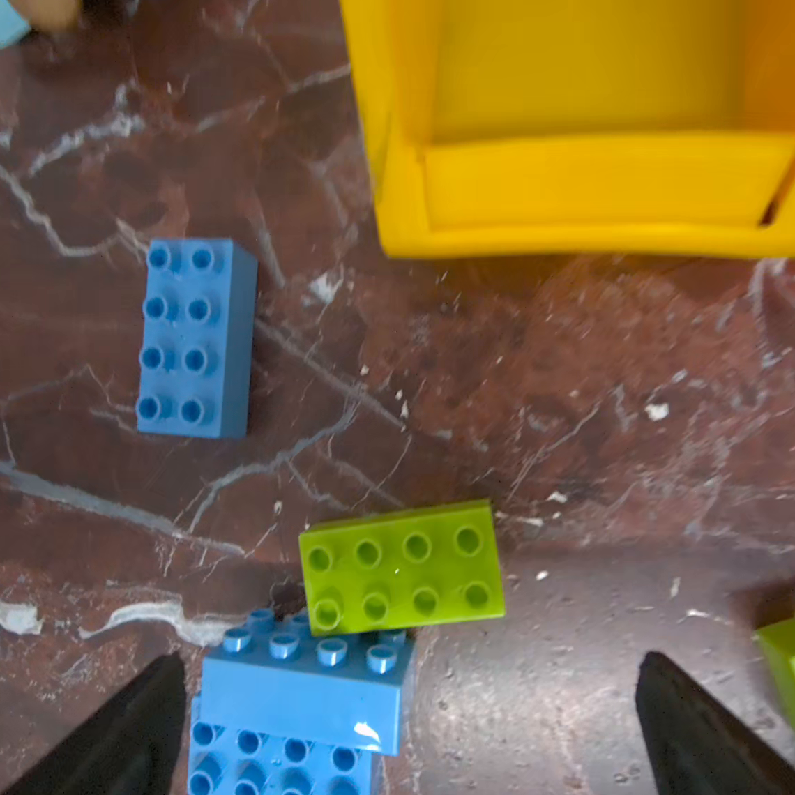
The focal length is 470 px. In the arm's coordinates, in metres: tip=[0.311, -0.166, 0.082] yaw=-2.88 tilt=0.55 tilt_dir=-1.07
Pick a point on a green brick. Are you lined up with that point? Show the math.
Green brick: at (409, 568)
Where the gripper would land: (429, 601)
Offset right in the image: about -0.007 m
Offset up in the image: about 0.009 m
Image right, in the arm's axes = (cos(yaw), sin(yaw)) = (cos(-2.88), sin(-2.88)) = (-0.966, -0.259)
Image up, in the arm's axes = (-sin(yaw), cos(yaw)) = (0.259, -0.966)
Move = offset right * image right + offset up * image up = -0.007 * (-0.966, -0.259) + 0.009 * (0.259, -0.966) = (0.009, -0.007) m
Goal = tip + move = (0.311, -0.166) + (0.009, -0.007) = (0.320, -0.173) m
Length of the move = sqrt(0.009^2 + (-0.007)^2) = 0.011 m
Lined up (within 0.02 m)? 0.011 < 0.02, so yes
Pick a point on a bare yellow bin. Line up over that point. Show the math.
Bare yellow bin: at (669, 137)
Where the gripper would land: (429, 601)
Offset right in the image: about 0.063 m
Offset up in the image: about 0.117 m
Image right, in the arm's axes = (cos(yaw), sin(yaw)) = (cos(-2.88), sin(-2.88)) = (-0.966, -0.259)
Image up, in the arm's axes = (-sin(yaw), cos(yaw)) = (0.259, -0.966)
Move = offset right * image right + offset up * image up = 0.063 * (-0.966, -0.259) + 0.117 * (0.259, -0.966) = (-0.031, -0.129) m
Goal = tip + move = (0.311, -0.166) + (-0.031, -0.129) = (0.280, -0.295) m
Length of the move = sqrt((-0.031)^2 + (-0.129)^2) = 0.133 m
Lined up already (within 0.02 m)? 0.133 >= 0.02, so no
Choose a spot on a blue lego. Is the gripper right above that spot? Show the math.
Blue lego: at (199, 271)
Where the gripper would land: (429, 601)
Offset right in the image: about -0.076 m
Offset up in the image: about 0.101 m
Image right, in the arm's axes = (cos(yaw), sin(yaw)) = (cos(-2.88), sin(-2.88)) = (-0.966, -0.259)
Image up, in the arm's axes = (-sin(yaw), cos(yaw)) = (0.259, -0.966)
Move = offset right * image right + offset up * image up = -0.076 * (-0.966, -0.259) + 0.101 * (0.259, -0.966) = (0.100, -0.078) m
Goal = tip + move = (0.311, -0.166) + (0.100, -0.078) = (0.411, -0.244) m
Length of the move = sqrt(0.100^2 + (-0.078)^2) = 0.127 m
Lined up (within 0.02 m)? 0.127 >= 0.02, so no
